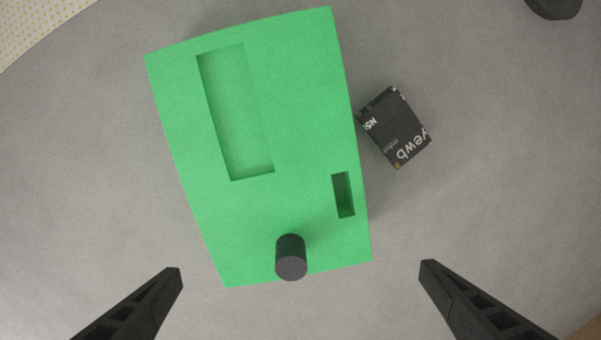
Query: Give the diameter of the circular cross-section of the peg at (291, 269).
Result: ~2 cm.
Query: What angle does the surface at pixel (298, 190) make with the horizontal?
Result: ~0°.
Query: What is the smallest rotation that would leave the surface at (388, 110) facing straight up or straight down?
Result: ~0°.
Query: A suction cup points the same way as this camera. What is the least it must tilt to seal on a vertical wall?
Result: ~70°.
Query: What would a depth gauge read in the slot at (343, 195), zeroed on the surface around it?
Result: ~2 cm.
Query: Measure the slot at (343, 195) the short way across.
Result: ~1 cm.
